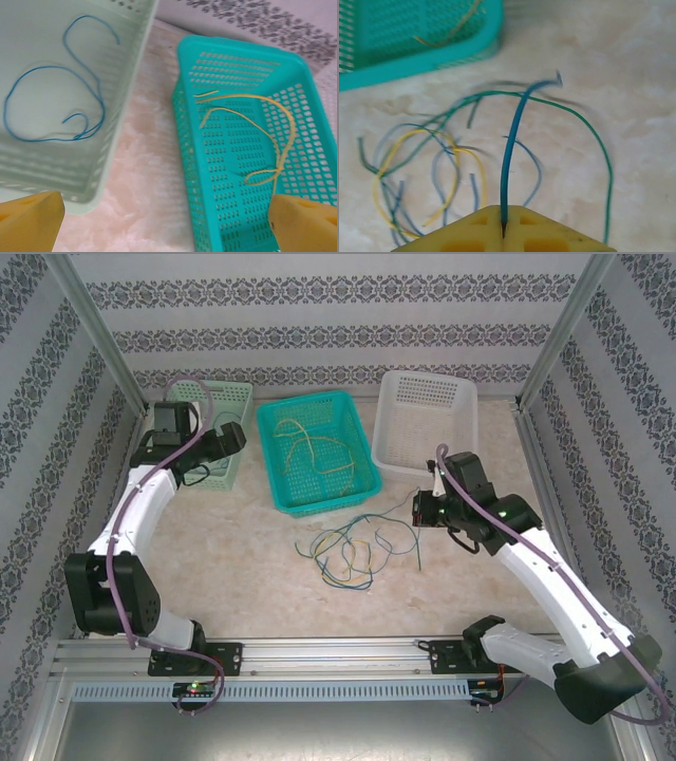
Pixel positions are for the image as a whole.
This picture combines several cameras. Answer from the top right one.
The distance separating the spot at pixel (661,155) and the table @ (653,77) is roughly 7.5 cm.
As the crow flies, the teal basket @ (376,73) to the spot at pixel (530,64) is 15.8 cm.
Looking through the camera, the teal basket @ (376,73) is about 25.1 cm away.
Between the spot at pixel (453,89) and the table @ (653,77), the more distant from the lens is the spot at pixel (453,89).
In this image, the depth of the spot at pixel (553,91) is roughly 31.1 cm.
In camera coordinates, the spot at pixel (463,204) has a depth of 32.5 cm.
The range from the camera to the spot at pixel (661,155) is 27.4 cm.
